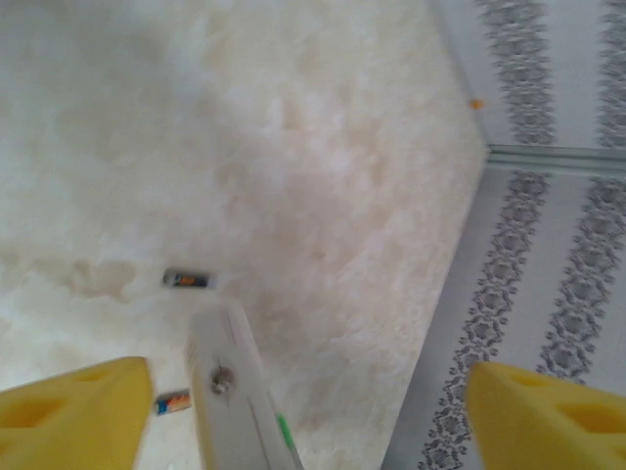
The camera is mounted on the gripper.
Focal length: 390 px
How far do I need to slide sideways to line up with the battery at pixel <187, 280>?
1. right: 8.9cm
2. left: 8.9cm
2.
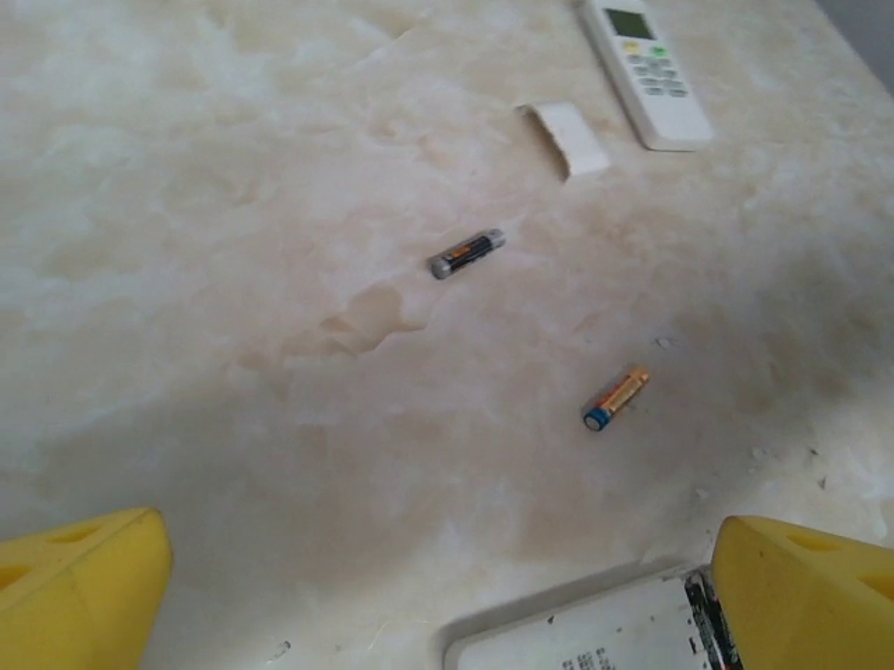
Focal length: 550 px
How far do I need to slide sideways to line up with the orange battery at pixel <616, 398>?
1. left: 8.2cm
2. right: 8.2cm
2.
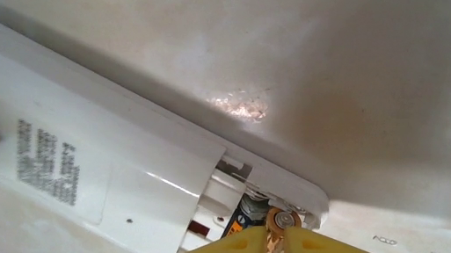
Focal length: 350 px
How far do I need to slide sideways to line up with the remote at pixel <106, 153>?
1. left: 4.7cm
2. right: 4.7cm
1.
